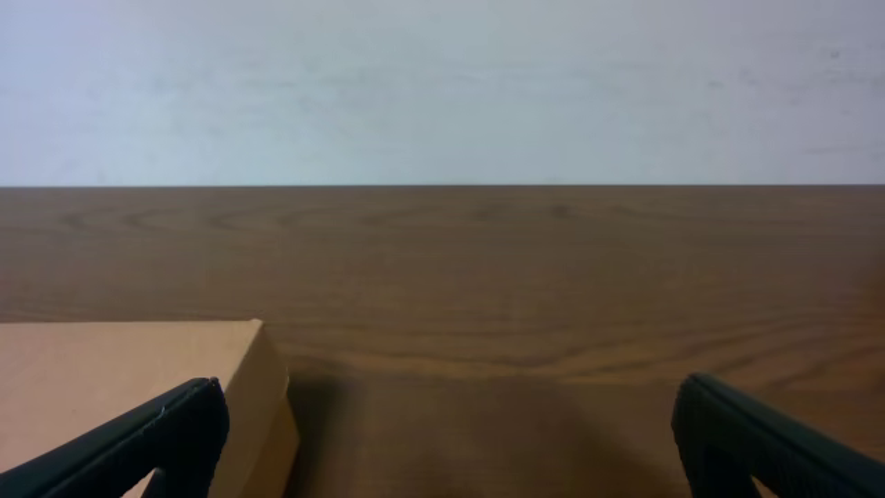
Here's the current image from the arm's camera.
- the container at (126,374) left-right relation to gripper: Left
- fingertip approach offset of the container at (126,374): 83mm
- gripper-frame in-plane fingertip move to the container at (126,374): Left by 139mm; down by 62mm
